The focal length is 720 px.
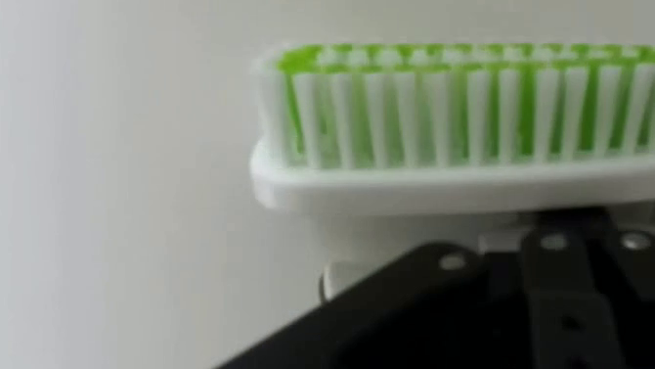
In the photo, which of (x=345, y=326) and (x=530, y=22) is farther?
(x=530, y=22)

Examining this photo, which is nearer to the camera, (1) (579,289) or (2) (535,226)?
(1) (579,289)

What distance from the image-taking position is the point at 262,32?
0.569 ft

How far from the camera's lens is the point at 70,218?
0.188 m

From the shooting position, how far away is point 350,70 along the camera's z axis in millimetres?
146

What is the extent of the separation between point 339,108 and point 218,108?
0.044 m

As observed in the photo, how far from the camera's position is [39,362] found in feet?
0.643

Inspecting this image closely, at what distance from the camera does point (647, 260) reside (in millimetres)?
117

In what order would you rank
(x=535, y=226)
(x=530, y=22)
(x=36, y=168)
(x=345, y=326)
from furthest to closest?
1. (x=36, y=168)
2. (x=530, y=22)
3. (x=535, y=226)
4. (x=345, y=326)

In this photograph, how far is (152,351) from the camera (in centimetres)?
19.2

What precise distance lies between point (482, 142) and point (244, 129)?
6.2cm

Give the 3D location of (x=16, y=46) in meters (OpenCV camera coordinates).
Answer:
(-0.074, -0.033, 0.181)

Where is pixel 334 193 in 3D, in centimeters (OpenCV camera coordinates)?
(0.2, 0.2, 14.8)

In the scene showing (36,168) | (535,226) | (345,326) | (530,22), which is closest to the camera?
(345,326)

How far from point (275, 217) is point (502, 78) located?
0.229 ft

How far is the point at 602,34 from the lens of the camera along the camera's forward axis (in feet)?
0.539

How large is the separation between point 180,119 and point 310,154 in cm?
4.5

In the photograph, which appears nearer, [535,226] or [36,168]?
[535,226]

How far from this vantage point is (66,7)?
0.582 feet

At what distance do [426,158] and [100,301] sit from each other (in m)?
0.094

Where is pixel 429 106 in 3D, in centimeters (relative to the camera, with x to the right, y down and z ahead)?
(2.1, -1.6, 14.6)

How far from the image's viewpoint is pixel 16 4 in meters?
0.179

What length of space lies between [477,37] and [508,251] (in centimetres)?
5.9
